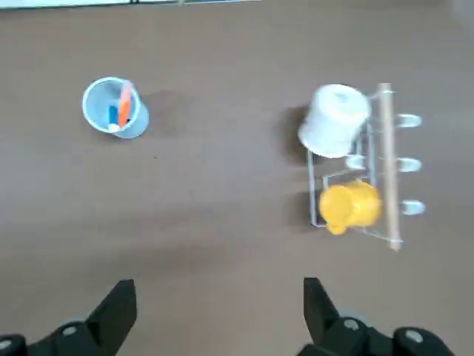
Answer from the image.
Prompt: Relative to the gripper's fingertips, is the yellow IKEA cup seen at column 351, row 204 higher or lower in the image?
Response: Higher.

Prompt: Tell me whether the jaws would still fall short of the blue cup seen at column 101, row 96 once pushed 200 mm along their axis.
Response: Yes.

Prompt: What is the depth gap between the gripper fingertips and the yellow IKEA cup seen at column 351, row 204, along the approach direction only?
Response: About 273 mm.

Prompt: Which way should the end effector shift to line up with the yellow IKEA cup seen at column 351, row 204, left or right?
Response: Right.

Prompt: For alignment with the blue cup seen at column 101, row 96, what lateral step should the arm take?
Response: 225 mm left.

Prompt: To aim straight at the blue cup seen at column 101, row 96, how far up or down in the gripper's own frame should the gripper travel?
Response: 157 mm up.

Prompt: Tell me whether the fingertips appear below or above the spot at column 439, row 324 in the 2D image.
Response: Above.

